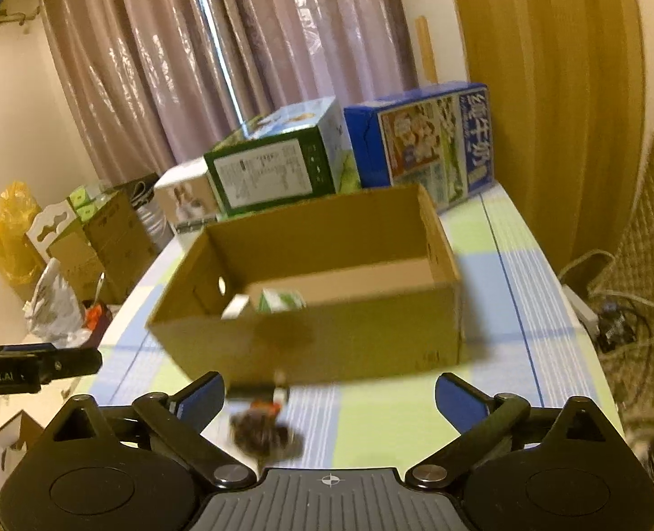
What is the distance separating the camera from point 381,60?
125.7 centimetres

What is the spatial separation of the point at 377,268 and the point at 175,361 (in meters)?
0.322

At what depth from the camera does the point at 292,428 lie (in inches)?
13.29

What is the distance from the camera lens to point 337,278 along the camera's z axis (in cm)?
52.4

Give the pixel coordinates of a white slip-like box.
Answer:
(236, 306)

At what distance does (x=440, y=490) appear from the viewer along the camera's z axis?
0.050m

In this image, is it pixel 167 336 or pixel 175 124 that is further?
pixel 175 124

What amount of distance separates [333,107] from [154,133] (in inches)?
50.71

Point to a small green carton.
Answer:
[281, 301]

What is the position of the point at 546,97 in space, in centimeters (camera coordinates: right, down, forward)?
(47.0, -37.7, 55.5)

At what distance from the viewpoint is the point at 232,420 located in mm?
309

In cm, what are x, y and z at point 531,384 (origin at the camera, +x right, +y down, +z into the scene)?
(22.3, 12.5, 30.2)

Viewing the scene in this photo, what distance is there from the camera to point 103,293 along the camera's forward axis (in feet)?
3.733

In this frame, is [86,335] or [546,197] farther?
[86,335]

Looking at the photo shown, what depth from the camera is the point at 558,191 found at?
0.678 meters

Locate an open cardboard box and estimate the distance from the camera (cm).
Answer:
(331, 339), 32.3 cm

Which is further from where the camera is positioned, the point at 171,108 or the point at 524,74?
the point at 171,108

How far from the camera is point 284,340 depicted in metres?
0.327

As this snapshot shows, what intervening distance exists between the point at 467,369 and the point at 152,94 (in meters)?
1.768

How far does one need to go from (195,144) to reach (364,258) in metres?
1.415
